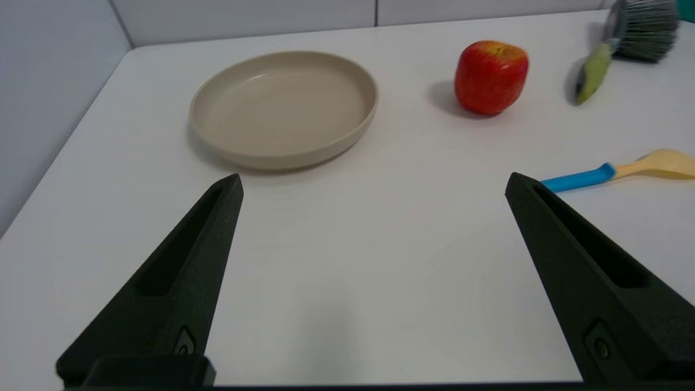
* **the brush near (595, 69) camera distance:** 16.6 in
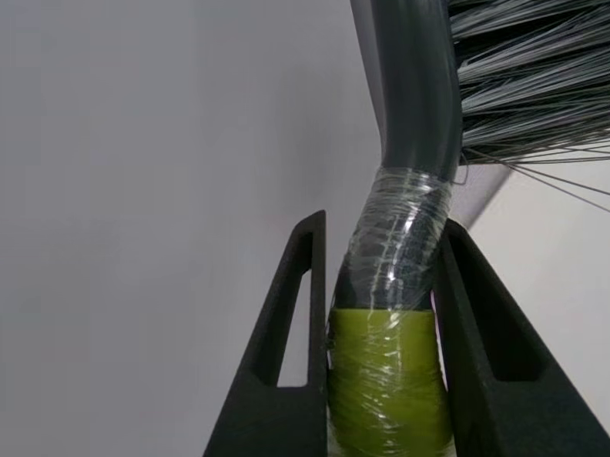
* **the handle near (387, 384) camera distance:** 3.5 in
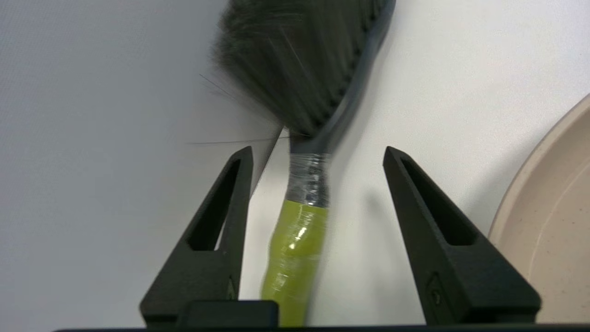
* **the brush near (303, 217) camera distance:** 6.3 in
